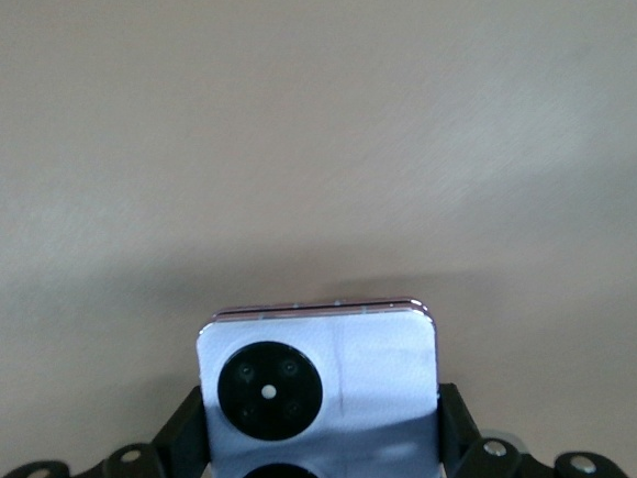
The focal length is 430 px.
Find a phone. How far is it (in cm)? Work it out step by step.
Position in the image: (321, 390)
Opposite edges: (205, 410), (437, 398)
Size in the image = √((437 − 205)² + (410 − 398)²) = 232 px
Actual size ≈ 7.2 cm
Depth = focal length × actual size ÷ size in the image = 430 × 7.2 ÷ 232 = 13.3 cm
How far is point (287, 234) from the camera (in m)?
0.19
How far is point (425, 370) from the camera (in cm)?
13.0
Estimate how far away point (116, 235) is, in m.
0.19
